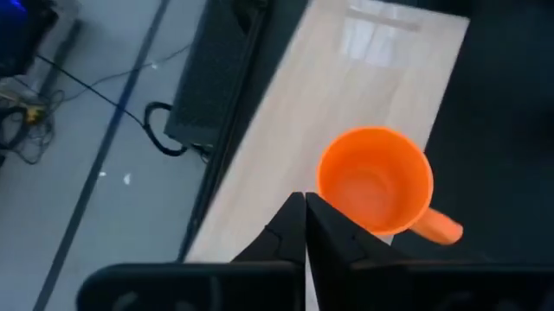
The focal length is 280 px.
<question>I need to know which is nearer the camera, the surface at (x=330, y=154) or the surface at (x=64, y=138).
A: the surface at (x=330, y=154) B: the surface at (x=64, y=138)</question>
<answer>A</answer>
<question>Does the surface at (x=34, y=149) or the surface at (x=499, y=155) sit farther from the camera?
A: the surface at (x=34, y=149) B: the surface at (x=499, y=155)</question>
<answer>A</answer>
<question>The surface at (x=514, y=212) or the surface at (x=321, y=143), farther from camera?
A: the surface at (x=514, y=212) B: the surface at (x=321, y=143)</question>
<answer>A</answer>
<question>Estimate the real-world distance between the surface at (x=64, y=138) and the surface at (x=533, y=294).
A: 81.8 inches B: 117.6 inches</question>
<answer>A</answer>
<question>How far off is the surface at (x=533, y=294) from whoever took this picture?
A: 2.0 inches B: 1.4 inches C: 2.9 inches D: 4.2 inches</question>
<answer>B</answer>
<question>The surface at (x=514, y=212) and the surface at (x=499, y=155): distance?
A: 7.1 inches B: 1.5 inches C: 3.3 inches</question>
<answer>C</answer>
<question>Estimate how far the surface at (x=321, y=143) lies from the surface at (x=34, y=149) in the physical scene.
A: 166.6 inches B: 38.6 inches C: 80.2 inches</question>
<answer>C</answer>
